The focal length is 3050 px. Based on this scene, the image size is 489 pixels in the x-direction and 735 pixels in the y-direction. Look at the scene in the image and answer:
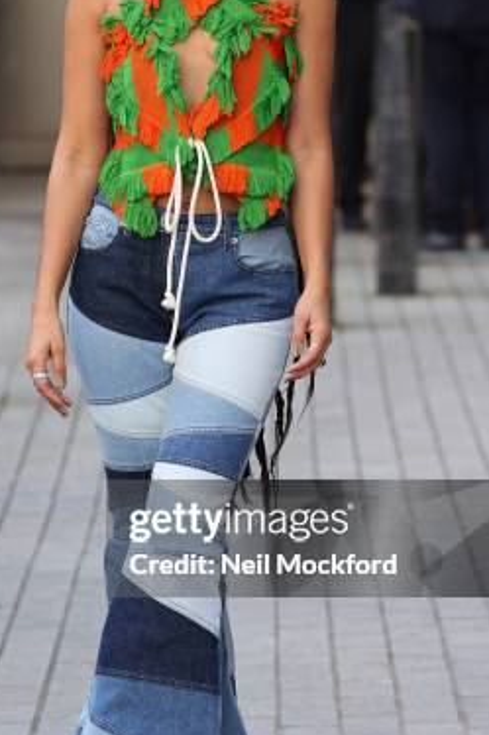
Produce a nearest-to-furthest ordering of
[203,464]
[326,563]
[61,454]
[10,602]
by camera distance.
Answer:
[203,464]
[326,563]
[10,602]
[61,454]

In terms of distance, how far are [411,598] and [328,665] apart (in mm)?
803

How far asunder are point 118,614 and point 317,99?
0.90m

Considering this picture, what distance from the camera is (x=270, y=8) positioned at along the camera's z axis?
4.96 meters

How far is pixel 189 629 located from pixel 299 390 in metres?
5.16

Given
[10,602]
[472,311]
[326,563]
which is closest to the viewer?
[326,563]

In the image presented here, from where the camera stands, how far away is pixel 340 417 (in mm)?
10024

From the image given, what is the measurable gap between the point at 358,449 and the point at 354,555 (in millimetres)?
3276

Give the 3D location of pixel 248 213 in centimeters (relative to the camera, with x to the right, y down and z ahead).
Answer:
(1, -25, 495)

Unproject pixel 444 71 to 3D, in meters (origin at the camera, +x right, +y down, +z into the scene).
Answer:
(0.93, -1.38, 14.22)

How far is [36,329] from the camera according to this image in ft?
16.6

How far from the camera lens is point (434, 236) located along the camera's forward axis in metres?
14.3

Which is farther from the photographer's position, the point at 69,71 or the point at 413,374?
the point at 413,374

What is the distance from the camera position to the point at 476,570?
7.72 meters

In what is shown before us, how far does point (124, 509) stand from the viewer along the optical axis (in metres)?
5.05

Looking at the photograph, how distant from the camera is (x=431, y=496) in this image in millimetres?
8661

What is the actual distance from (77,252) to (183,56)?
374mm

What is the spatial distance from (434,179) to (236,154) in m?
9.26

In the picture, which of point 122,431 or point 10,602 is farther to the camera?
point 10,602

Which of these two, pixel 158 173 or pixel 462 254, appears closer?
pixel 158 173

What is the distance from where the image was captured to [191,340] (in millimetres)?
4944

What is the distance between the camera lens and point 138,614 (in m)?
4.95

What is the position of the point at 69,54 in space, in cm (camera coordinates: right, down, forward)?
(-29, -52, 503)
